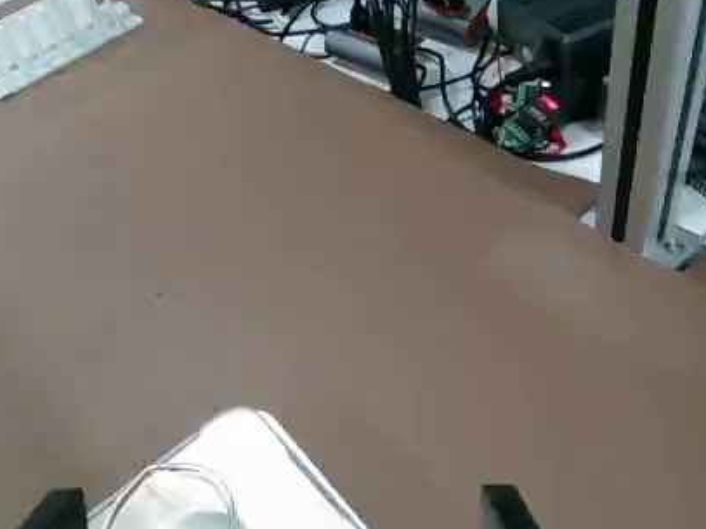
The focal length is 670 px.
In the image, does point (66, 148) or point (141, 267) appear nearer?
point (141, 267)

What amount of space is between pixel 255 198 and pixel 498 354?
0.859ft

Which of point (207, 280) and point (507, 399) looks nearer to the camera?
point (507, 399)

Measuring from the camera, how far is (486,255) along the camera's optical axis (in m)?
0.489

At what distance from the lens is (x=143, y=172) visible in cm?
64.4

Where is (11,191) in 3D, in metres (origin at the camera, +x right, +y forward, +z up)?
(-0.348, 0.666, 0.074)

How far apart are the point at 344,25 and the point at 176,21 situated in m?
0.265

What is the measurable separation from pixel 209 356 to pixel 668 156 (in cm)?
32.3

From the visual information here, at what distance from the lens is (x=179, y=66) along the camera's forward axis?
2.567 ft

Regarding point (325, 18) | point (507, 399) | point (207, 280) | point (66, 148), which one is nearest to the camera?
point (507, 399)

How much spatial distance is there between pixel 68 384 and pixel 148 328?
6.8cm

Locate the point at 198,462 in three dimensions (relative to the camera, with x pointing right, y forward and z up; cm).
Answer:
(-8.6, 37.0, -11.0)

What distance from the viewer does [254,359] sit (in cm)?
46.2

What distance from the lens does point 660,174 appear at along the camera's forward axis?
410 millimetres

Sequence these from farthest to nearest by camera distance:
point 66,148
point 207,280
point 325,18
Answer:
1. point 325,18
2. point 66,148
3. point 207,280

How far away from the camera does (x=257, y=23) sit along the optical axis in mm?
831

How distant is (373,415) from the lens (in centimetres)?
41.5

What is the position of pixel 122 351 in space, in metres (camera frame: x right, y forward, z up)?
(-0.170, 0.489, -0.064)

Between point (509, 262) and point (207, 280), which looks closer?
point (509, 262)

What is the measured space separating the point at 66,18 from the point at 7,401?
22.59 inches

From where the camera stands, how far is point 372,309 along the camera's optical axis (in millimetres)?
474

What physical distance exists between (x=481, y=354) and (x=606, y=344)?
0.076 metres

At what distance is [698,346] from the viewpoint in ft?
1.336
